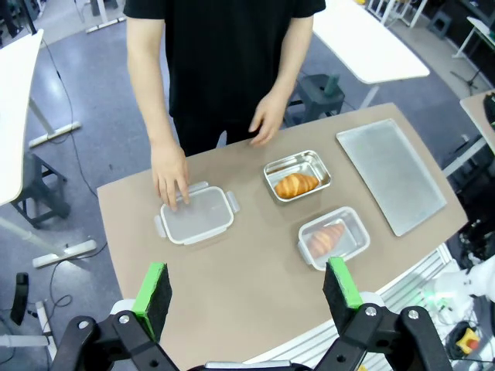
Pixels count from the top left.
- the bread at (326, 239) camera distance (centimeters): 77
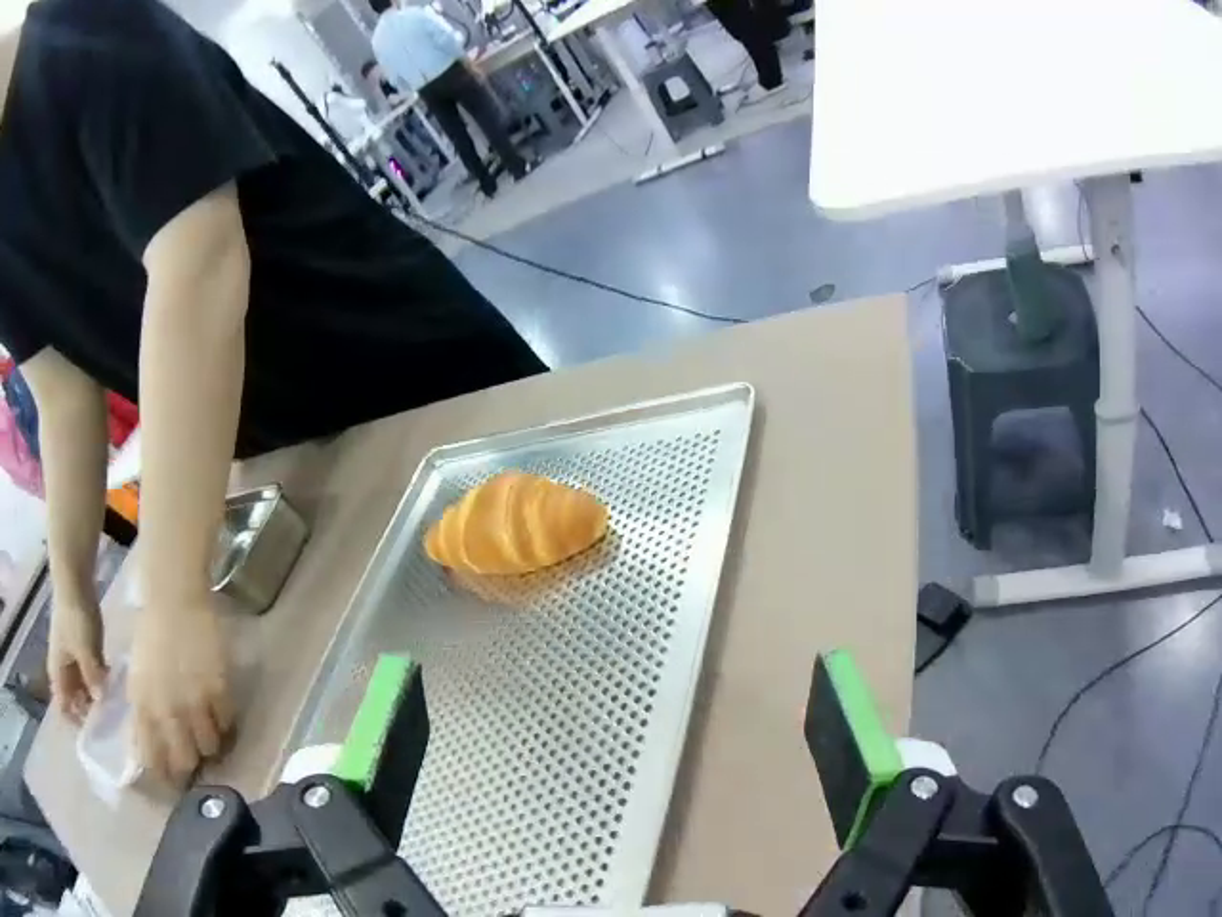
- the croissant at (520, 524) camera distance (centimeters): 42
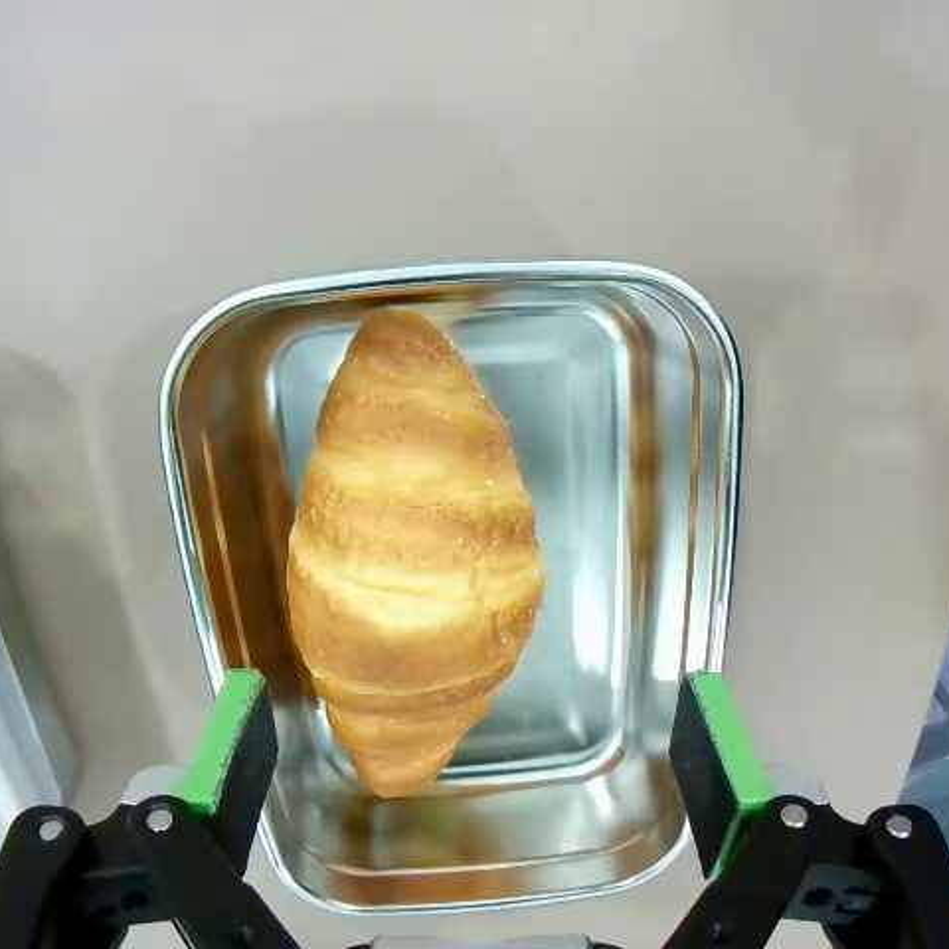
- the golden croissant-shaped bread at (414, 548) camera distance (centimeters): 17
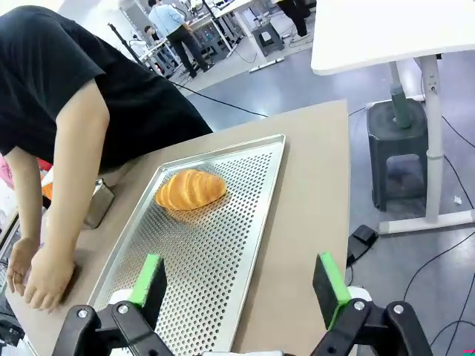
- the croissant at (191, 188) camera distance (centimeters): 40
